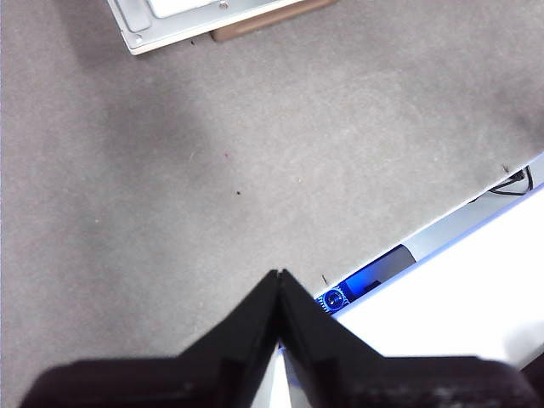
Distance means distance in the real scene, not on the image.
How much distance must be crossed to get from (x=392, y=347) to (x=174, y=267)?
20.3cm

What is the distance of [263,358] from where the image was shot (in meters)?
0.093

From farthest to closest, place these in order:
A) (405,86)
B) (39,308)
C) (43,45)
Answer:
(405,86) > (43,45) > (39,308)

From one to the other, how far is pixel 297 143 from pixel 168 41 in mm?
138

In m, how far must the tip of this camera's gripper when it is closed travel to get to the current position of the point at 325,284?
0.225

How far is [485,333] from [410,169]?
0.546 feet

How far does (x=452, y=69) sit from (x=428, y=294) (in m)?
0.230

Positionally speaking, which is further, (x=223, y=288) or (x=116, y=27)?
(x=116, y=27)

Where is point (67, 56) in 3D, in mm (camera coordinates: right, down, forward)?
(-185, -130, 340)

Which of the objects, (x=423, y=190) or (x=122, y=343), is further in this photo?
(x=423, y=190)

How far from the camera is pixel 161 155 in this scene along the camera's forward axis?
338 mm

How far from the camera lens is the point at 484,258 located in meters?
0.371

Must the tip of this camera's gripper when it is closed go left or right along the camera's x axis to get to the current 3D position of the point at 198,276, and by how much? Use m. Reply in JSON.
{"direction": "left", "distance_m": 0.068}

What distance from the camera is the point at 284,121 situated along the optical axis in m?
0.362

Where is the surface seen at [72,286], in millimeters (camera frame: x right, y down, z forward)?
(-164, 65, 310)

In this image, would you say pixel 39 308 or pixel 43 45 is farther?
pixel 43 45

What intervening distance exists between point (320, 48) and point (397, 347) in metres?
0.290

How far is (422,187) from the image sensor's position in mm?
372

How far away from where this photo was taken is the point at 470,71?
403 mm

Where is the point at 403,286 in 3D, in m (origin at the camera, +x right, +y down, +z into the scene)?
(0.115, 0.075, 0.356)

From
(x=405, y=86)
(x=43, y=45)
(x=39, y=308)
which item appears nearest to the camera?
(x=39, y=308)

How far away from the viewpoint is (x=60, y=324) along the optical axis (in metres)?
0.303

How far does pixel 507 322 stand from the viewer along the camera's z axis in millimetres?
362

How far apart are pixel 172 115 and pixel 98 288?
160 mm

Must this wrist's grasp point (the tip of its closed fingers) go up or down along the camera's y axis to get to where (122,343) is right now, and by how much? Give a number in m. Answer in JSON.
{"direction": "down", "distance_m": 0.081}

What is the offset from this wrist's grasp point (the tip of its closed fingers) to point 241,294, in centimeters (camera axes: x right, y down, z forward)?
(-3.2, 4.7, 20.6)

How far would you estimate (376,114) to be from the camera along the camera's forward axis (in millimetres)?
378
